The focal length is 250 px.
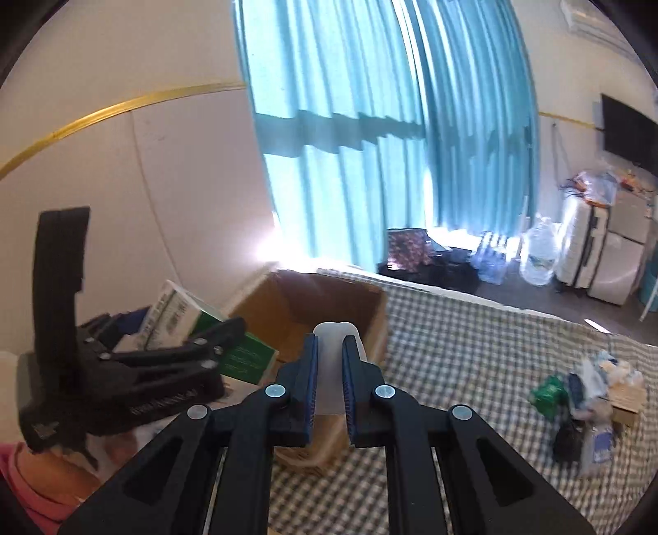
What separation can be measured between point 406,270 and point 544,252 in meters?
0.946

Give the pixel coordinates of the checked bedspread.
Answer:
[452, 350]

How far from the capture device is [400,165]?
1477 mm

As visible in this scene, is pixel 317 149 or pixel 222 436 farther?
pixel 317 149

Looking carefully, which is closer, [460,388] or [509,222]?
[460,388]

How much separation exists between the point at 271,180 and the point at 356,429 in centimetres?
82.0

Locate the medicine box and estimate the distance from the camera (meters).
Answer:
[177, 317], 0.138 meters

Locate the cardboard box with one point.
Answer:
(329, 305)

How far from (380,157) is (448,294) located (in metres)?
0.961

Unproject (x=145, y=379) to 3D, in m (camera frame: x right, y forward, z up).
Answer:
(-0.086, 0.089, -0.048)

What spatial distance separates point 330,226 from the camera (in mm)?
1056

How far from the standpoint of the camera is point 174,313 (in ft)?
0.464

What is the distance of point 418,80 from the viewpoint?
4.492 ft

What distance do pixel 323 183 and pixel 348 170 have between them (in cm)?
14.9

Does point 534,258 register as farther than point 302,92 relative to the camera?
Yes

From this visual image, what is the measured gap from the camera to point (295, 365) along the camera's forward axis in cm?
9.7

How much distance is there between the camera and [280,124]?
0.717 meters

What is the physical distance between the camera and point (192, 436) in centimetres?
5.3

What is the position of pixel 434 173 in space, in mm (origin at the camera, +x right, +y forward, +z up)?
(831, 1751, 808)

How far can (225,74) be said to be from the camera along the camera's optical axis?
44.1 cm
